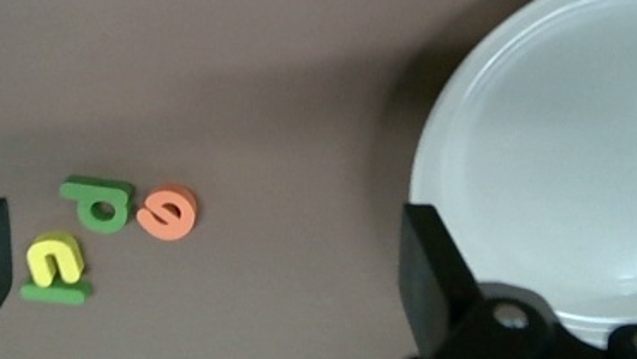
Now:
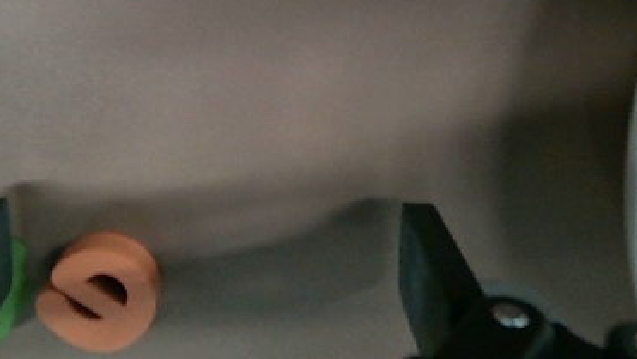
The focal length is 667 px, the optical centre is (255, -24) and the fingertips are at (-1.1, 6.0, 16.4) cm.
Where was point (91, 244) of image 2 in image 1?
[164, 188]
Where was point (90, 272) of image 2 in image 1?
[162, 202]
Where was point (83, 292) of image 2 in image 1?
[159, 211]
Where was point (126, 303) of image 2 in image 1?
[180, 216]
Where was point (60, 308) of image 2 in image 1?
[148, 217]
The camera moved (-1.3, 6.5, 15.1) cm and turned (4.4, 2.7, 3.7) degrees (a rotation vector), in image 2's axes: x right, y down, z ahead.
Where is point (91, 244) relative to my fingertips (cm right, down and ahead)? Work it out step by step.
In image 1: (164, 188)
Lens distortion: small
With the camera's turn undone = (164, 188) rotated by (-4.4, -2.7, -3.7) degrees = (145, 254)
Parallax in x = 145 − 91 = 54 px
Pixels from centre = 145 − 255 = -110 px
Depth = (focal length × move right − pixels from centre × move ahead) ÷ parallax = (667 × (-1.3) − (-110) × 15.1) ÷ 54 = (-867.1 − (-1661)) ÷ 54 = 793.9 ÷ 54 = 14.7 cm
Right of the camera = (x − centre x) × depth ÷ focal length = (91 − 255) × 14.7 ÷ 667 = -3.6 cm
Down from the camera = (y − centre y) × depth ÷ focal length = (244 − (-24)) × 14.7 ÷ 667 = 5.9 cm
From the fingertips = (right, down, depth) − fingertips = (-3.6, 5.9, 14.7) − (-1.1, 6.0, 16.4) = (-2.5, -0.1, -1.7) cm
Between the fingers? maybe
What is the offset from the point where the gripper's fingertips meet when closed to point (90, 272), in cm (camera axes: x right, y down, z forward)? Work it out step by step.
In image 1: (162, 202)
Lens distortion: small
With the camera's turn undone = (162, 202) rotated by (-4.4, -2.7, -3.7) degrees = (143, 270)
Parallax in x = 143 − 90 = 53 px
Pixels from centre = 143 − 255 = -112 px
Depth = (focal length × move right − pixels from centre × move ahead) ÷ parallax = (667 × (-1.3) − (-112) × 15.1) ÷ 53 = (-867.1 − (-1691.2)) ÷ 53 = 824.1 ÷ 53 = 15.5 cm
Right of the camera = (x − centre x) × depth ÷ focal length = (90 − 255) × 15.5 ÷ 667 = -3.8 cm
Down from the camera = (y − centre y) × depth ÷ focal length = (272 − (-24)) × 15.5 ÷ 667 = 6.9 cm
From the fingertips = (right, down, depth) − fingertips = (-3.8, 6.9, 15.5) − (-1.1, 6.0, 16.4) = (-2.7, 0.9, -0.9) cm
Between the fingers? maybe
